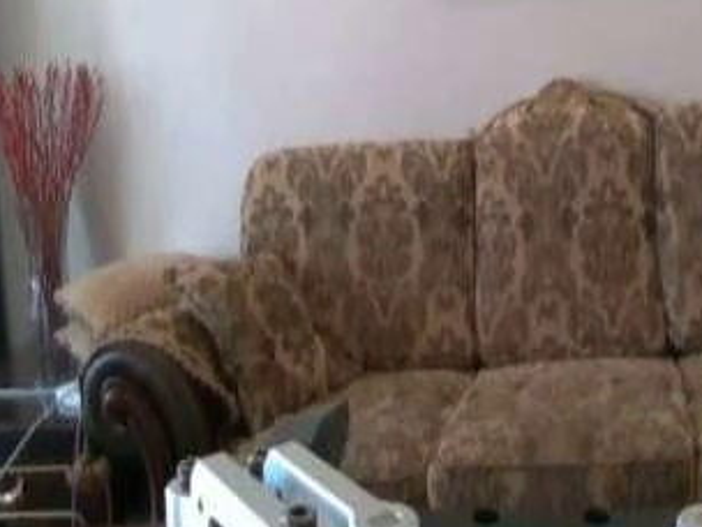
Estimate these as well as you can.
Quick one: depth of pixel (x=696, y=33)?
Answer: 2104 millimetres
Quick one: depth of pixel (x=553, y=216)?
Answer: 2027 millimetres
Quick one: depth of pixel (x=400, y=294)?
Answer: 2157 millimetres
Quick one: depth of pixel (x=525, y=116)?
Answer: 2128 millimetres
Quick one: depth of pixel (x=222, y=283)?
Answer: 1966 millimetres
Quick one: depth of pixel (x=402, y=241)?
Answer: 2177 millimetres
